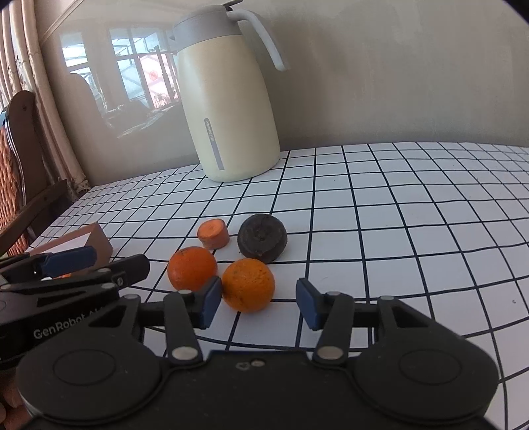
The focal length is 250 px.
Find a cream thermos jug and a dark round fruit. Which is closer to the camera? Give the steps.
Cream thermos jug: at (221, 82), depth ≈ 28.4 cm
Dark round fruit: at (261, 237), depth ≈ 20.4 cm
Depths: 20.4 < 28.4
Closer: dark round fruit
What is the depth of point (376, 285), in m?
0.163
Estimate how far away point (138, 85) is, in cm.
43.4
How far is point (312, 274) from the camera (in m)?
0.189
